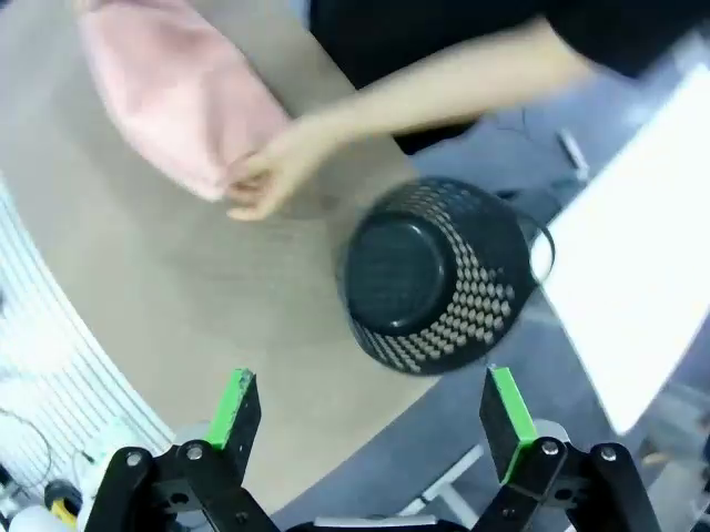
| closer to camera (the surface at (x=598, y=105) vs the surface at (x=675, y=306)) | surface at (x=675, y=306) |
| the surface at (x=646, y=255) observed depth (m) | 0.811 |
| d(the surface at (x=405, y=423), the surface at (x=615, y=118)) (m) | 2.043 |
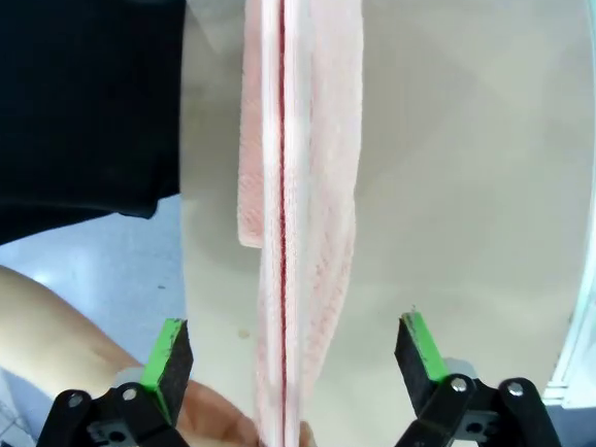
| closer to camera (the surface at (x=538, y=330) vs the surface at (x=593, y=274)) | surface at (x=538, y=330) |
| the surface at (x=459, y=153) observed depth (m) | 0.442 |
| d(the surface at (x=463, y=317), the surface at (x=150, y=184)) (m) | 0.497 |
